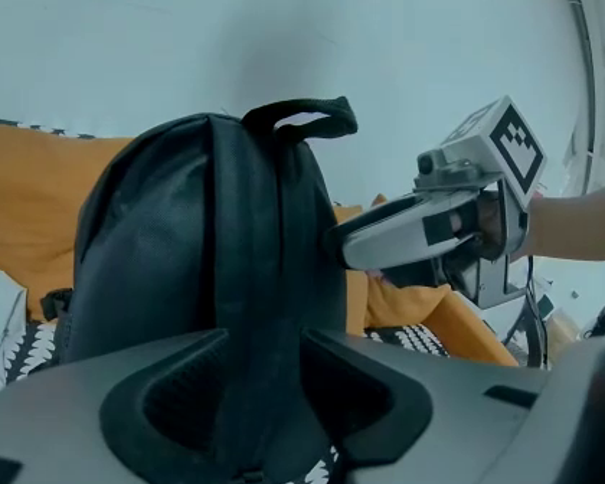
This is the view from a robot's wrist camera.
Prompt: If I'm looking through this camera, how far away is the spot at column 401, row 56?
(A) 81 cm
(B) 48 cm
Response: B

Prompt: If I'm looking through this camera, how far away is the spot at column 111, row 143?
(A) 14 cm
(B) 27 cm
Response: B

Prompt: If I'm looking through this camera, how far away is the spot at column 134, row 128?
(A) 133 cm
(B) 37 cm
(C) 87 cm
(D) 56 cm
Response: B

Prompt: If I'm looking through this camera, how far away is the spot at column 82, row 164?
(A) 11 cm
(B) 23 cm
Response: B

